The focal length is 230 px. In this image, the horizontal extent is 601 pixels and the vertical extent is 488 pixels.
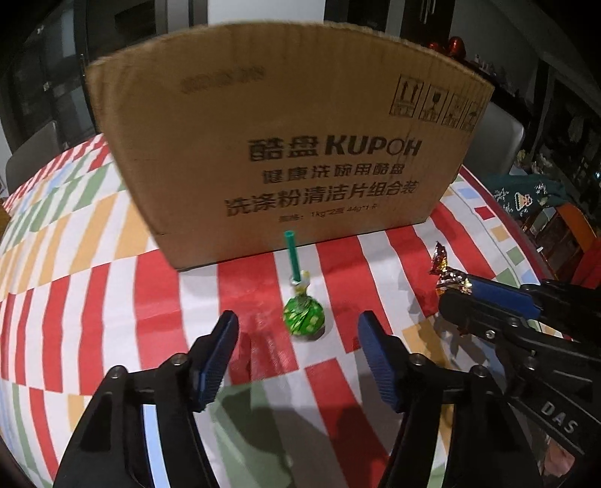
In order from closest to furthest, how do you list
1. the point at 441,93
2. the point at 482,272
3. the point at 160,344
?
the point at 441,93 < the point at 160,344 < the point at 482,272

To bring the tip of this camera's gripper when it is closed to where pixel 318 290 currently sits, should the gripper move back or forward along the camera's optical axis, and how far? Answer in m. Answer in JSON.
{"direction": "forward", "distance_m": 0.027}

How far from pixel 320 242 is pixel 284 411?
12.5cm

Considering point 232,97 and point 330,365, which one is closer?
point 232,97

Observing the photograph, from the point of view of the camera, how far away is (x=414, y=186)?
14.9 centimetres

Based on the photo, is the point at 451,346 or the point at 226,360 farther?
the point at 451,346

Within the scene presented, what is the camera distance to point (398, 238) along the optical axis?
0.621 feet

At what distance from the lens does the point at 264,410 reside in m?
0.11

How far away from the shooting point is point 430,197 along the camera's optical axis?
6.56 inches

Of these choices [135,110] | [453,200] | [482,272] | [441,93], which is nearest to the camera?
[135,110]

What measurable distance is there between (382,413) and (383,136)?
161 millimetres

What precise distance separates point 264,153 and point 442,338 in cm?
16.8

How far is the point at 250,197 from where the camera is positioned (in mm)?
120

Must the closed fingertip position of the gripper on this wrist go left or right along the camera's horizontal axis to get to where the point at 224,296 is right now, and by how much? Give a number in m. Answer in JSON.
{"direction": "left", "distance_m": 0.050}

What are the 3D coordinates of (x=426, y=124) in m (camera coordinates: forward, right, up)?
(0.102, 0.074, 0.076)

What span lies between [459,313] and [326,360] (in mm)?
82

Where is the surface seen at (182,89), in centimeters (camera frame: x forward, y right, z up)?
(6.2, -4.3, 6.3)

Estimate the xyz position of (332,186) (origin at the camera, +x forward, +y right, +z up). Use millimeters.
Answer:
(130, 20, 41)

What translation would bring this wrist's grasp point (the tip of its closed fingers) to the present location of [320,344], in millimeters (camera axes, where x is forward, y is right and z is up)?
(5, 15, -20)

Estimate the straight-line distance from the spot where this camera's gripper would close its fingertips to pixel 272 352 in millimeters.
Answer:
28

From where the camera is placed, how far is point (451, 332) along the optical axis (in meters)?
0.14

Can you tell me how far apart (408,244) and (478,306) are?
0.11 m

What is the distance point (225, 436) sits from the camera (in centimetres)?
9.8

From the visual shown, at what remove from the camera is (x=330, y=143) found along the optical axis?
0.10 metres

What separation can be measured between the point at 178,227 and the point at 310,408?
130mm

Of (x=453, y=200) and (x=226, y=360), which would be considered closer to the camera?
(x=226, y=360)

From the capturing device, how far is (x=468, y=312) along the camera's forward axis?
0.297ft
